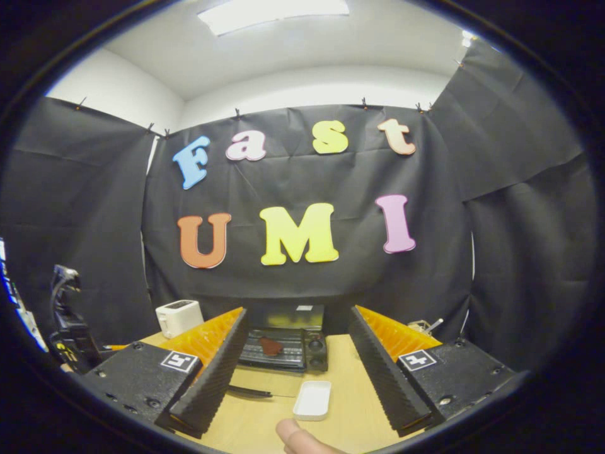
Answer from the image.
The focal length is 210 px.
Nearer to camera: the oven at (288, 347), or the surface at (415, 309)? Should be the oven at (288, 347).
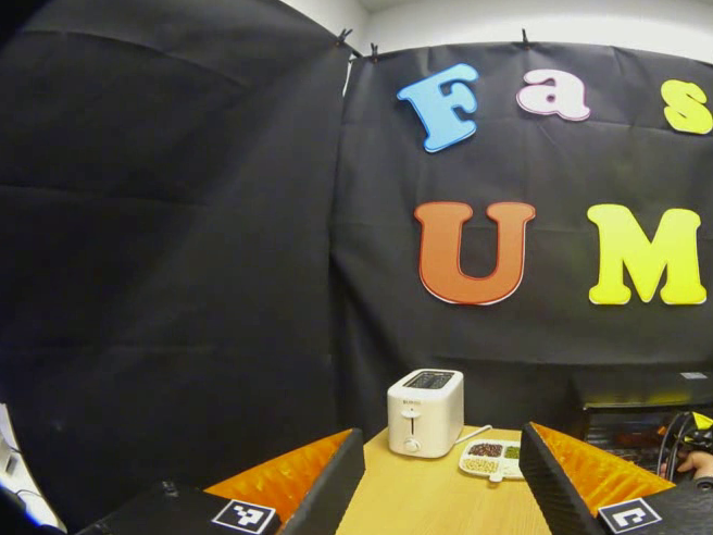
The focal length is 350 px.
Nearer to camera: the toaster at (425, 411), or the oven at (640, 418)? Should be the oven.
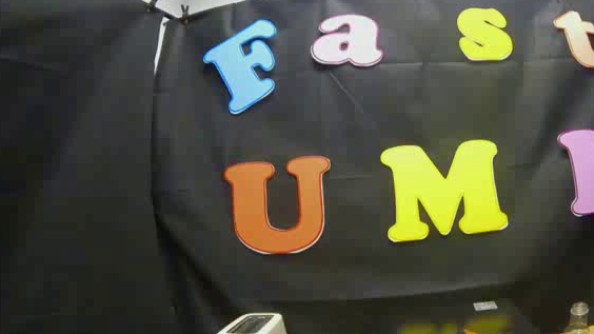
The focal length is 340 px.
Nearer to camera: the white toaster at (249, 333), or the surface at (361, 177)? Should be the white toaster at (249, 333).
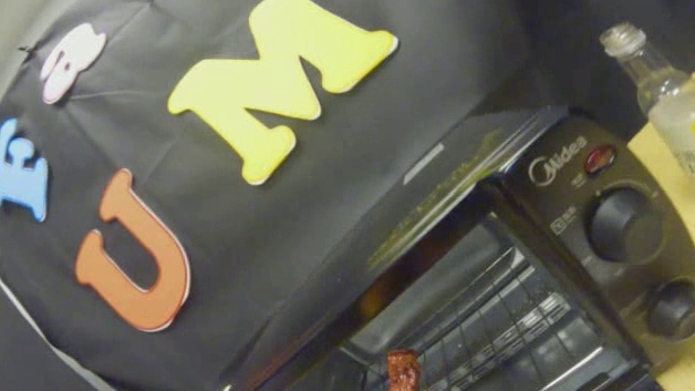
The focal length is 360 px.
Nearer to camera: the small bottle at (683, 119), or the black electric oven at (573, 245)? Should be the black electric oven.
